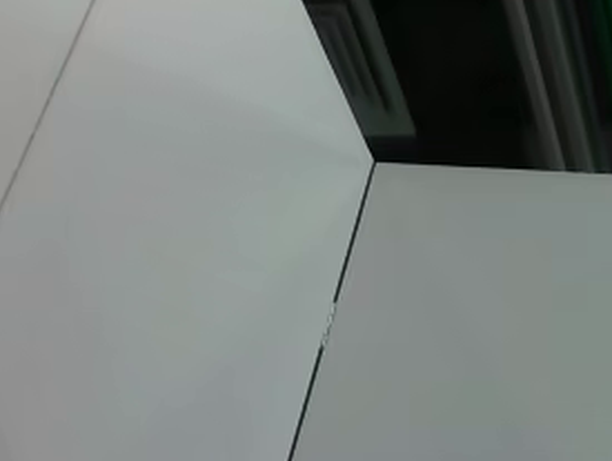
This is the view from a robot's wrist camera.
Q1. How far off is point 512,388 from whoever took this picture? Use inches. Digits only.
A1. 41.5

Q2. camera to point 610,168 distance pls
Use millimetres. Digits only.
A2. 3473

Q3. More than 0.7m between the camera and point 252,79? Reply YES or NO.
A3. YES

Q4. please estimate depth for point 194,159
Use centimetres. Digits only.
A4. 91.4

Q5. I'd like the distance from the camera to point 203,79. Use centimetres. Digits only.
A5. 93.0

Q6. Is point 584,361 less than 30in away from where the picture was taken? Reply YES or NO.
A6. NO

